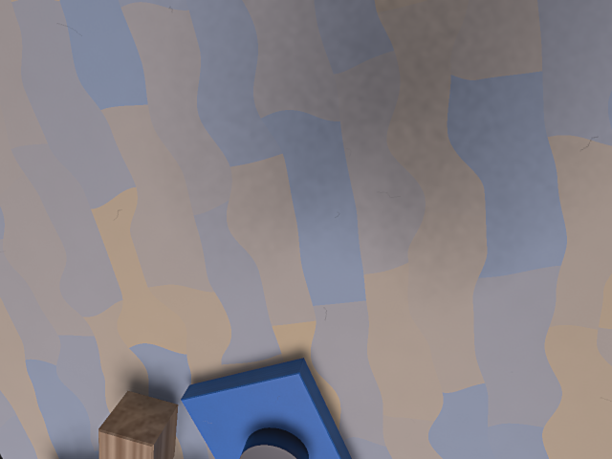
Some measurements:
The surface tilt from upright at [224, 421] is 90 degrees.
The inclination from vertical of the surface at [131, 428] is 0 degrees.
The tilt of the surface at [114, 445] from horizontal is 0 degrees.
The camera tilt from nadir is 25 degrees.
